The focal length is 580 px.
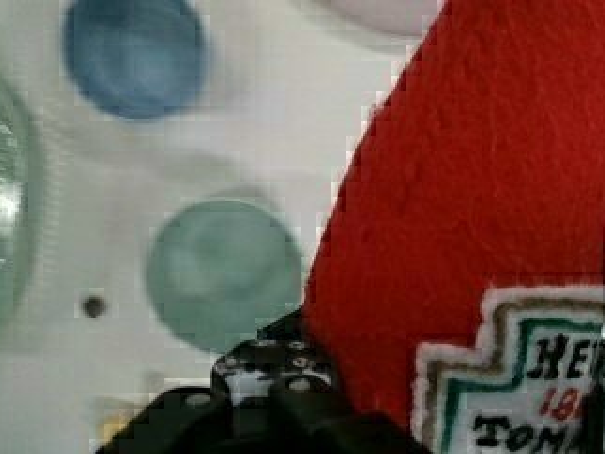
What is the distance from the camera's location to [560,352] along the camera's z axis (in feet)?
0.378

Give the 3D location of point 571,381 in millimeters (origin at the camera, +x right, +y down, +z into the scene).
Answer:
(53, 30, 116)

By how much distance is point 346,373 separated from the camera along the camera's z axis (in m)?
0.120

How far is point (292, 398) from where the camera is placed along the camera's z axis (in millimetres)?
105

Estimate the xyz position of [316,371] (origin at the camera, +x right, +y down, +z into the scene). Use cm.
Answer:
(0.3, 2.9, 11.6)

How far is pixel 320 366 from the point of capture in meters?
0.119

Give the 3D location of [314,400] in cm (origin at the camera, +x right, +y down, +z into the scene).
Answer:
(0.2, 3.1, 10.4)

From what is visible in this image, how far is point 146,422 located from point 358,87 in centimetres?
39.1

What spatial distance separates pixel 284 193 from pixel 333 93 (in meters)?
0.087

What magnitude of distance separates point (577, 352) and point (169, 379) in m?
0.385

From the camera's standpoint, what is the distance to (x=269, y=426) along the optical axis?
105mm

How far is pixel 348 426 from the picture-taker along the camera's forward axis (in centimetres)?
8.7

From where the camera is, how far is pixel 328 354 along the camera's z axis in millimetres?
124

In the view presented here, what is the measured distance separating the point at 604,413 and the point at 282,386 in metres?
0.064

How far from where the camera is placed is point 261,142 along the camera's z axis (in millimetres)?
458

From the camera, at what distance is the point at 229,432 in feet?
0.338
